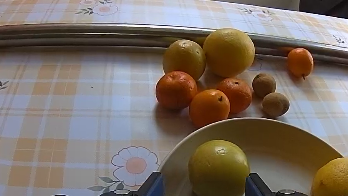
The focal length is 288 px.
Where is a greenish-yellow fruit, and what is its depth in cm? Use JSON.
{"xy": [218, 171], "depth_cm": 17.6}
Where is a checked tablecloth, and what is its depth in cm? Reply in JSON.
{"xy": [16, 128], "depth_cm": 22.3}
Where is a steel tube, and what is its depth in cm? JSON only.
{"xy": [54, 31], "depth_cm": 29.7}
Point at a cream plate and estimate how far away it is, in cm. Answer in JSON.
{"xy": [289, 135], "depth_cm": 26.0}
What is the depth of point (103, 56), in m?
0.317
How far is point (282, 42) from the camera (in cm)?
37.4
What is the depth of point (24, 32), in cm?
28.5
